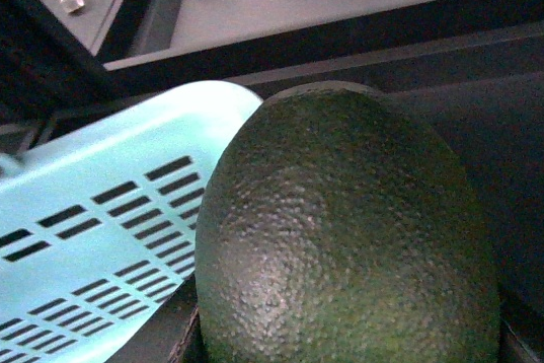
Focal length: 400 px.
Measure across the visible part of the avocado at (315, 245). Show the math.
True size ~ 4.9 cm
Endpoints: (197, 245), (489, 245)
Apparent size = 489 - 197 = 292 px
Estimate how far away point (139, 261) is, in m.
0.263
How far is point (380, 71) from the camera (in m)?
0.600
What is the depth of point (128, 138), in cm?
19.4
